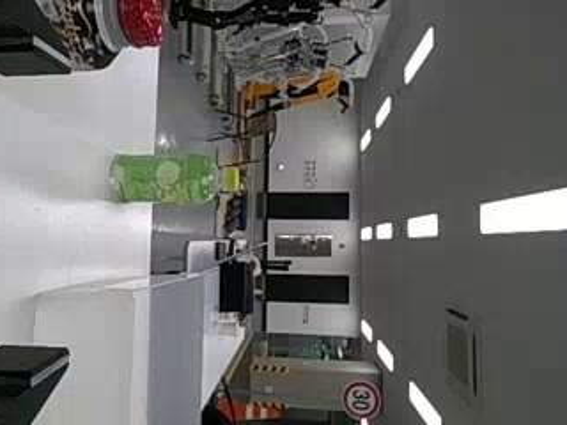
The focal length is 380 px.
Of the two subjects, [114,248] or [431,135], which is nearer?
[114,248]

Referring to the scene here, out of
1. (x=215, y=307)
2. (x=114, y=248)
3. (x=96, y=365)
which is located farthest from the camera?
(x=215, y=307)

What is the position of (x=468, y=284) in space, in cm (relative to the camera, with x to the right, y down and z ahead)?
(185.0, 72.2, 398.9)

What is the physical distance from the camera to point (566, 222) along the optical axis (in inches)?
100.61

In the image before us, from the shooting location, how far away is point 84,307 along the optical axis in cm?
33.5

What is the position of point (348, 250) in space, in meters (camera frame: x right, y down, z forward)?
(1.468, 0.876, 8.970)

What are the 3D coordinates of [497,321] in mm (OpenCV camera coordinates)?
(1813, 931, 3400)

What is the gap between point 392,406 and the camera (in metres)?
6.856

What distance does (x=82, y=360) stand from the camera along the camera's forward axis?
13.02 inches

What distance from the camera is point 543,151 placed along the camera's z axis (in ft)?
9.210

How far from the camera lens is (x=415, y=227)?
5.812 m

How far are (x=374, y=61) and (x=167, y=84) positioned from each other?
6.135m

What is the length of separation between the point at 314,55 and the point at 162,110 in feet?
5.971

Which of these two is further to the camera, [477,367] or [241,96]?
[241,96]

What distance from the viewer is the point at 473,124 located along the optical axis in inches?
153.85

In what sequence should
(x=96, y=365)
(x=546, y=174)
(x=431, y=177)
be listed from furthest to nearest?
(x=431, y=177)
(x=546, y=174)
(x=96, y=365)

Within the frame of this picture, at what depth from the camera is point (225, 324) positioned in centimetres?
165.1

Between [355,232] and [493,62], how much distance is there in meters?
5.699

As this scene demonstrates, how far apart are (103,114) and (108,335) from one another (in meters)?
0.270

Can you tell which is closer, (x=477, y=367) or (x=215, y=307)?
(x=215, y=307)

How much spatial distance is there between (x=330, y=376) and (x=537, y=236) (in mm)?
6152

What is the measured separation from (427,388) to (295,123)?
6141 mm

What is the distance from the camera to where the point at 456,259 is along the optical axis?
169.33 inches
